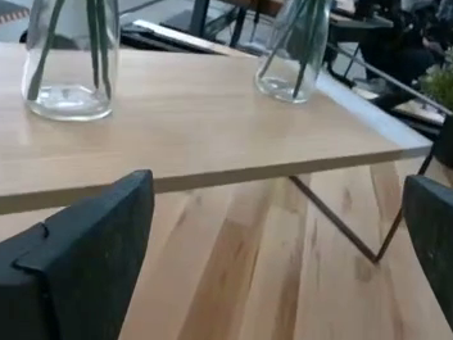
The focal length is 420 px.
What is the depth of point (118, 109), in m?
0.293
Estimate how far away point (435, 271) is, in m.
0.094
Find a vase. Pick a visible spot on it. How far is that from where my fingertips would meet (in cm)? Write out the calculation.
Where the fingertips would meet: at (286, 195), depth ≈ 11.0 cm
Vase: at (289, 68), depth ≈ 38.1 cm
Ahead = object depth - fingertip depth = 38.1 - 11.0 = 27.1 cm
Right of the fingertips ≈ 2.8 cm
Down from the fingertips ≈ -6.9 cm
Distance = sqrt(ahead^2 + right^2 + down^2) = sqrt(27.1^2 + 2.8^2 + (-6.9)^2) = 28.1 cm
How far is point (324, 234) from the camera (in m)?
0.473
